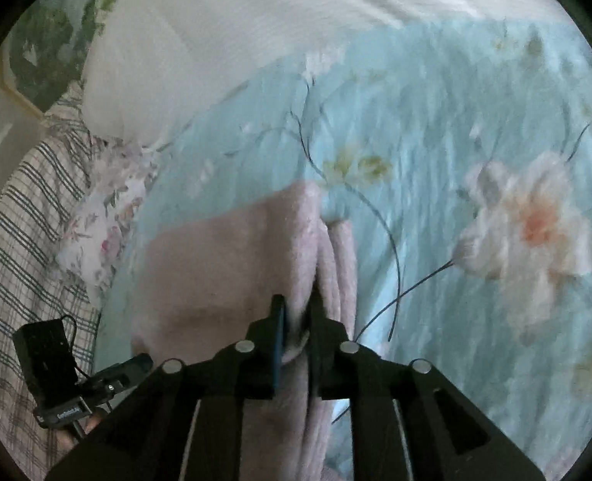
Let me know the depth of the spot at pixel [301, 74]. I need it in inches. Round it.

About 9 in.

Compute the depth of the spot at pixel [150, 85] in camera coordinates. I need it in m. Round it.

Looks like 0.31 m.

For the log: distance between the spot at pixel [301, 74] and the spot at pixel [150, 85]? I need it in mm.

308 mm

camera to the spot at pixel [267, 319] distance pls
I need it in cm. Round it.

It's 10 cm away.

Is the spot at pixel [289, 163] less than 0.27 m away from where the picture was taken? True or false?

True

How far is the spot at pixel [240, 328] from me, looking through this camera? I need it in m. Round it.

0.14 m, roughly.

